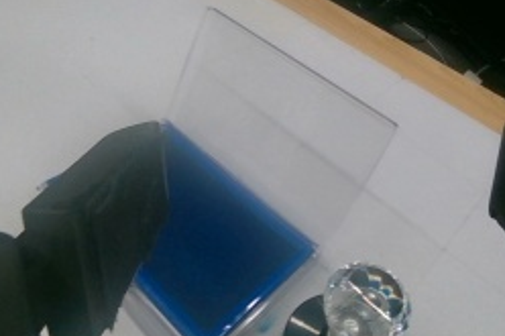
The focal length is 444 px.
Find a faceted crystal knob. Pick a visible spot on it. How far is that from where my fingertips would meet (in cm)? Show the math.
Where the fingertips would meet: at (329, 160), depth: about 11.2 cm
Faceted crystal knob: at (342, 326), depth: about 16.7 cm
Forward = object depth - fingertip depth = 16.7 - 11.2 = 5.5 cm
Right of the fingertips: about 1.0 cm
Down from the fingertips: about 6.6 cm
Straight-line distance = sqrt(forward^2 + right^2 + down^2) = sqrt(5.5^2 + 1.0^2 + 6.6^2) = 8.6 cm
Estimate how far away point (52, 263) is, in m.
0.063
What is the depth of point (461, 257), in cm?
28.1
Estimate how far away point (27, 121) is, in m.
0.297
